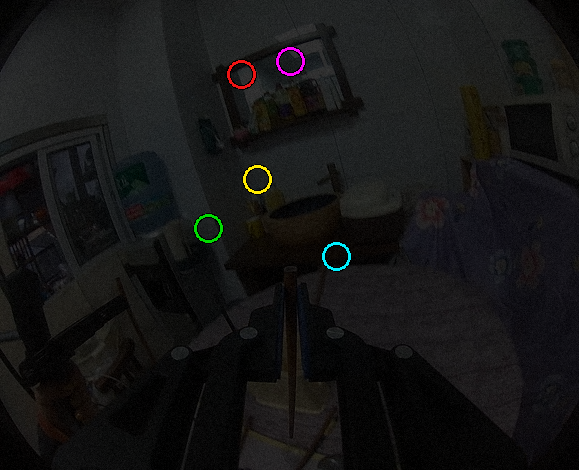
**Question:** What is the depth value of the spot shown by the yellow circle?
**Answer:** 1.306 meters.

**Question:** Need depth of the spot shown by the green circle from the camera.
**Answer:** 1.057 meters.

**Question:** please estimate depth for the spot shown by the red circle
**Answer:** 1.059 meters.

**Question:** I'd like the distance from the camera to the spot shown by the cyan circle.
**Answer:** 0.826 meters.

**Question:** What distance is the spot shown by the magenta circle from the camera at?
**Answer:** 0.958 meters.

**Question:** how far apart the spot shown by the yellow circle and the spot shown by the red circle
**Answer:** 0.671 meters.

